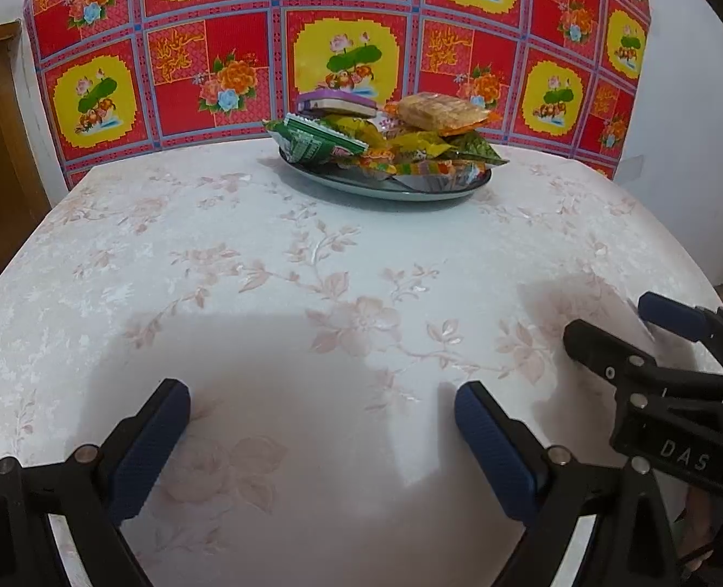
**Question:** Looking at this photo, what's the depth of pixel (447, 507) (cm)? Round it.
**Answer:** Maybe 9 cm.

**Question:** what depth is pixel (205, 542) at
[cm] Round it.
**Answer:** It's roughly 7 cm from the lens.

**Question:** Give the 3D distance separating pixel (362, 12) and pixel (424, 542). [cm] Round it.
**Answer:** roughly 40 cm

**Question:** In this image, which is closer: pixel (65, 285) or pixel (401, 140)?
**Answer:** The closer one is pixel (65, 285).

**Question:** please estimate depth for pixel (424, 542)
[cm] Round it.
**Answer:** Around 8 cm.

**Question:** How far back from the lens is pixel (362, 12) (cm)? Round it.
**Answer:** Looks like 25 cm.

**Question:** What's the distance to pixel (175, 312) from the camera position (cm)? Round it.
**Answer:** The camera is 14 cm from pixel (175, 312).

